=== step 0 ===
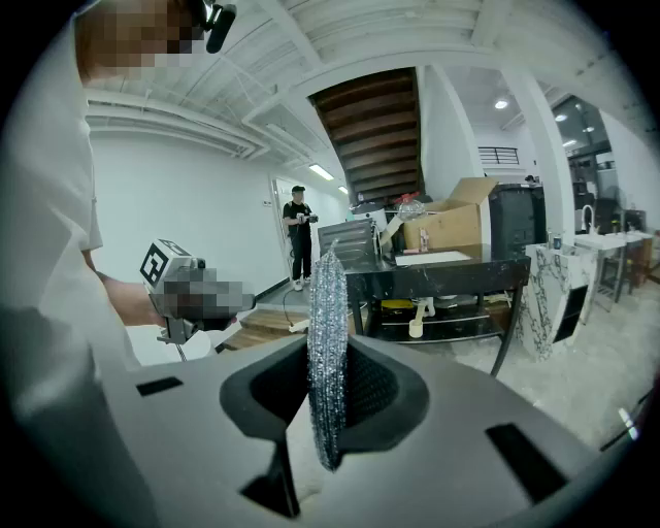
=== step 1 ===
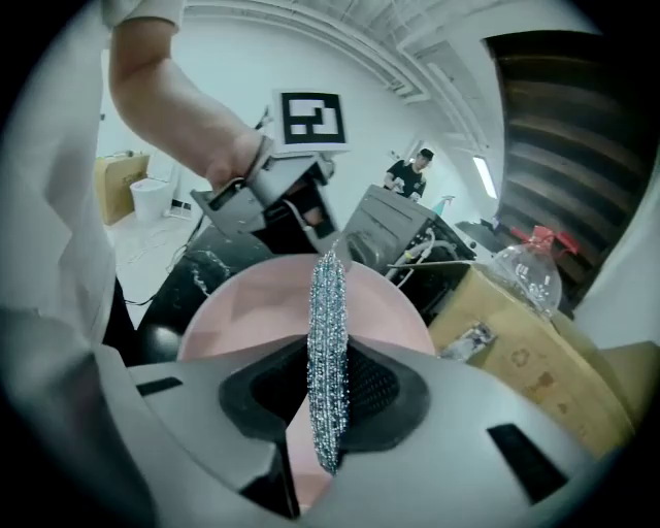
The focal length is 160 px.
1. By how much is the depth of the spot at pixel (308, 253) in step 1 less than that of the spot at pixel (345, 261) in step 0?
1.26 m
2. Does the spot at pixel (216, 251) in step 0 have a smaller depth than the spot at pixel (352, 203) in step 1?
yep
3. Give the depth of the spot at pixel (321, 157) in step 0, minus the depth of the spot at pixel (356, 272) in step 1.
2.86 m
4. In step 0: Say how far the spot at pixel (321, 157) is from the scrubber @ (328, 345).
around 3.75 m
